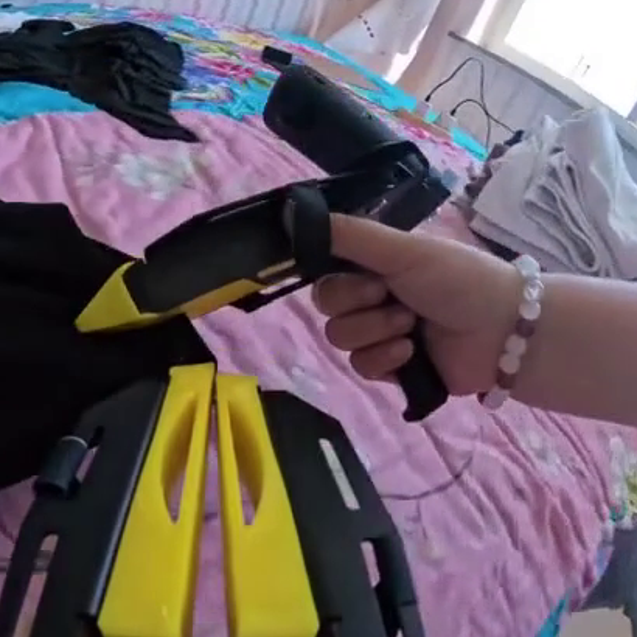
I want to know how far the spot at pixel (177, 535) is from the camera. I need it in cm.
6.7 cm.
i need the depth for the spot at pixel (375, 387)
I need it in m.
0.364 m.
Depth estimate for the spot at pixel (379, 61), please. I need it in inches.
73.4 in.
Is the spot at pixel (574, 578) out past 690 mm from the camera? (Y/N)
N.
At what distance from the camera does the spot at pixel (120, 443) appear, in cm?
8.3 cm.
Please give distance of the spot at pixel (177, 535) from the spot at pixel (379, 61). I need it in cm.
220.2 cm.
